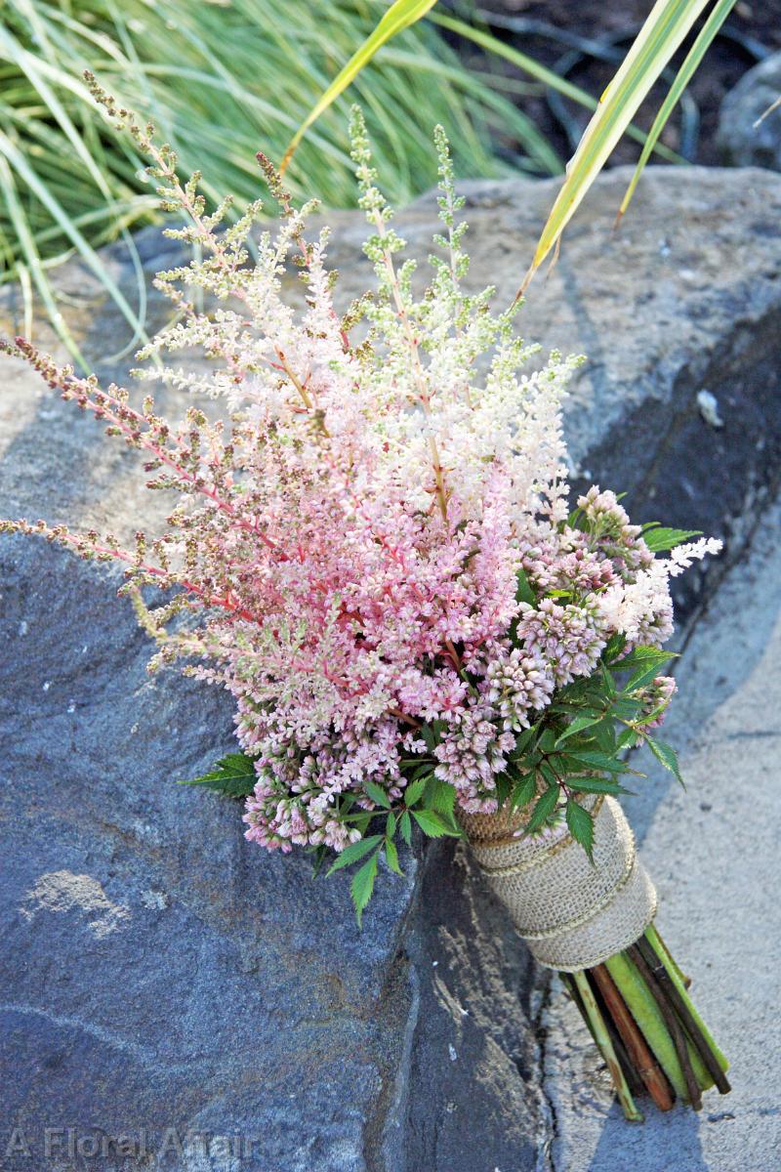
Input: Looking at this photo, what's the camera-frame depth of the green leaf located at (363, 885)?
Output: Roughly 69.9 cm.
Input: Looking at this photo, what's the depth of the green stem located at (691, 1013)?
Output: Roughly 79.7 cm.
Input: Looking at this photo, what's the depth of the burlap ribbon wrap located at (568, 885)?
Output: Roughly 76.8 cm.
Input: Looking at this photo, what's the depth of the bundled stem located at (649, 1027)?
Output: Roughly 79.6 cm.
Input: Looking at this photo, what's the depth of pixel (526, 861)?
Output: Roughly 75.9 cm.
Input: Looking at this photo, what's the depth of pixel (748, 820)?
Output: Roughly 90.7 cm.
